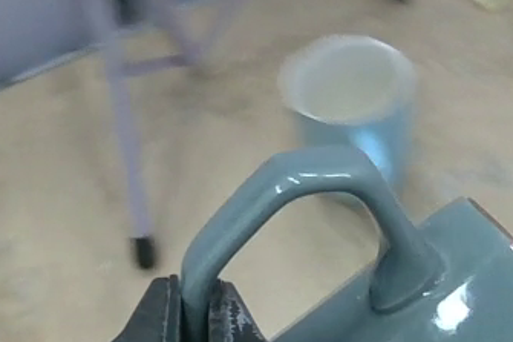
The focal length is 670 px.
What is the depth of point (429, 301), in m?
0.148
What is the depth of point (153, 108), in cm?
65.7
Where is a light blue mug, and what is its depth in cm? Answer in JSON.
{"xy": [346, 80], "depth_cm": 47.6}
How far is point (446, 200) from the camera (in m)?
0.507
